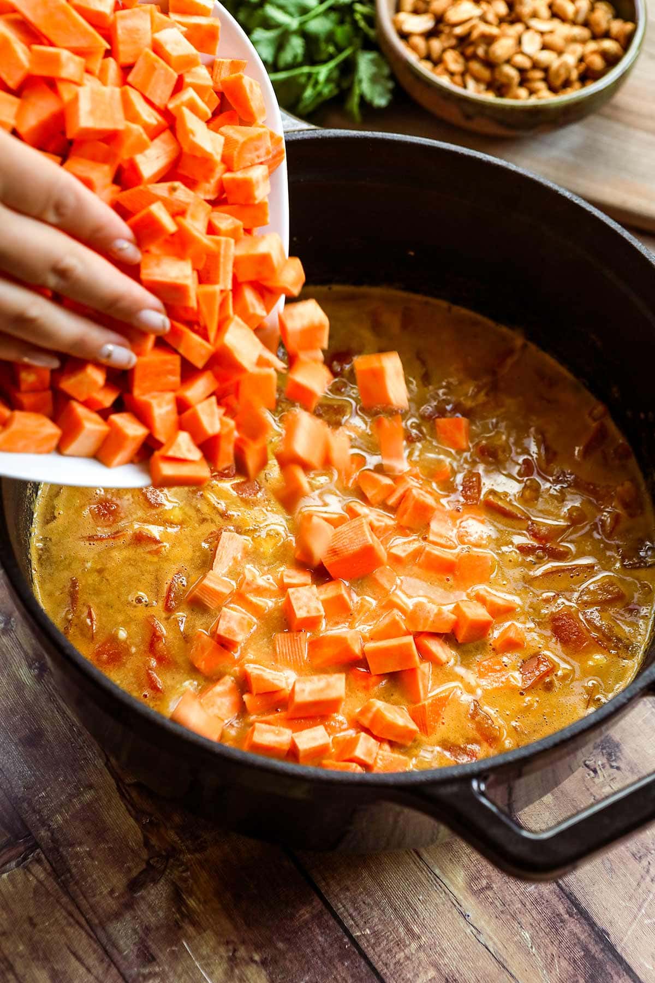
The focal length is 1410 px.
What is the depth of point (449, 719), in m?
0.503
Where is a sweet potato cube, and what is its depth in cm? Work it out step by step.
Location: (353, 551)
Edges: (330, 575), (371, 532)
Size in pixels = sqrt((371 - 330)^2 + (575 - 532)^2) = 59 px
Real size ≈ 2.2 cm
Depth = focal length * real size / size in pixels = 1410 * 2.2 / 59 = 52.6 cm
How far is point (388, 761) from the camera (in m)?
0.485
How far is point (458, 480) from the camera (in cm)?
55.7
